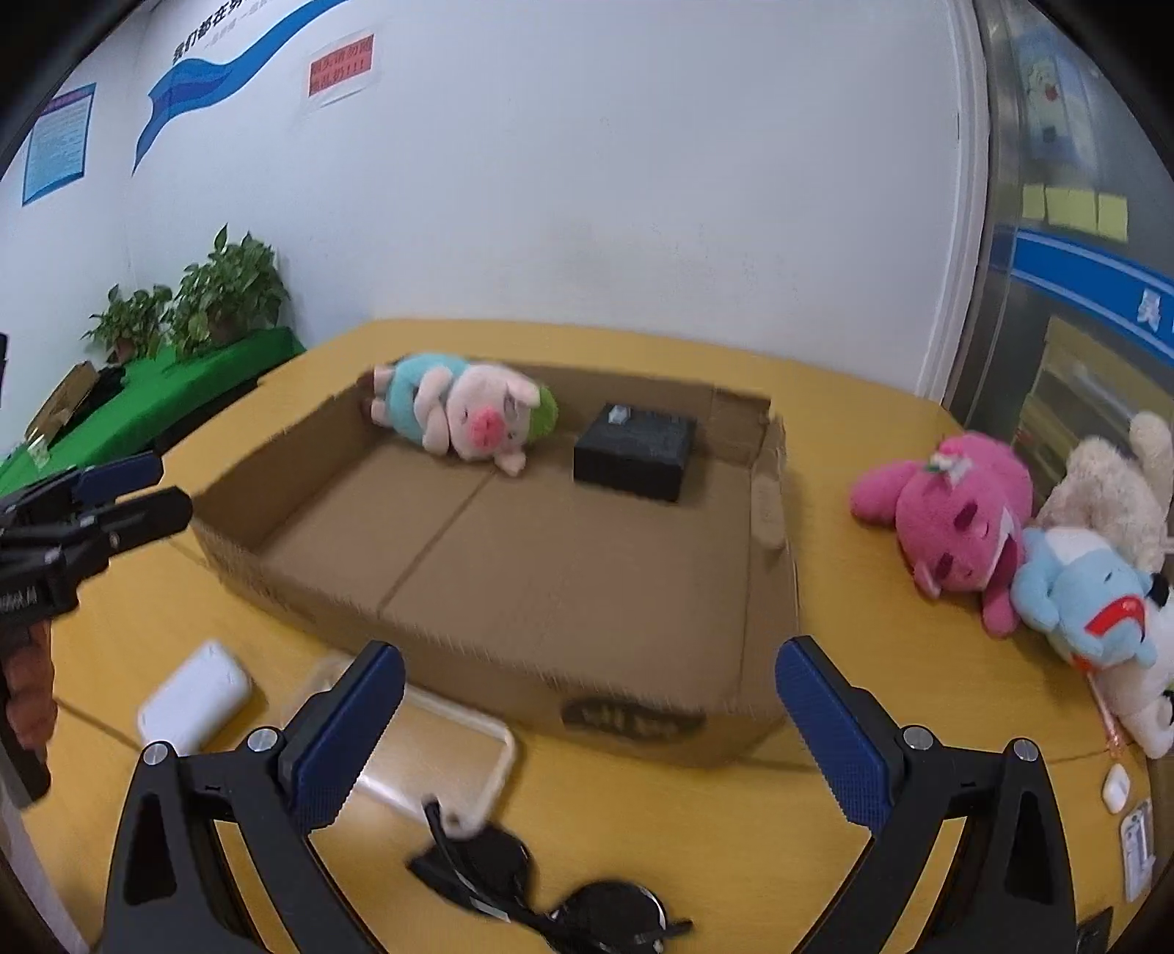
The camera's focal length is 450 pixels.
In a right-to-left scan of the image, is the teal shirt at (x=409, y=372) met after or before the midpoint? after
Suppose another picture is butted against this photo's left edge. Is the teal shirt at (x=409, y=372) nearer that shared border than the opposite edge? yes
